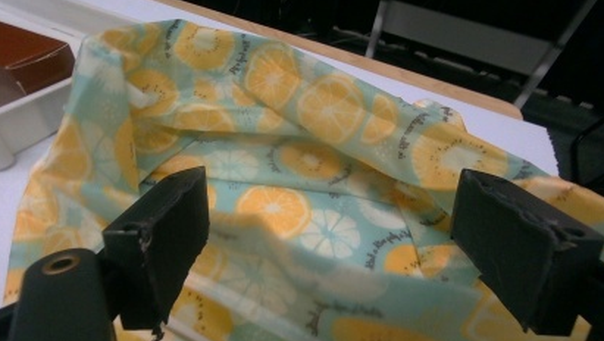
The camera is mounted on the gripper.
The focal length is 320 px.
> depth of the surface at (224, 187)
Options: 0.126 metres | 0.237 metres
0.237 metres
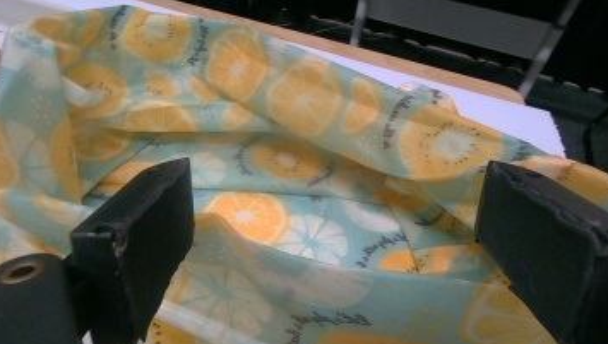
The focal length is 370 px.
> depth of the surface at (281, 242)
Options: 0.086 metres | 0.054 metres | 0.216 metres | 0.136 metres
0.216 metres
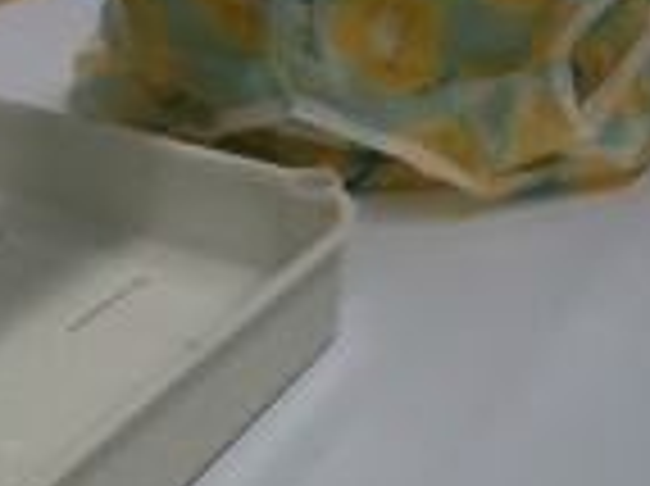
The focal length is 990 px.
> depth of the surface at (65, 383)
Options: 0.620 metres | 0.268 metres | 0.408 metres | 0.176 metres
0.268 metres
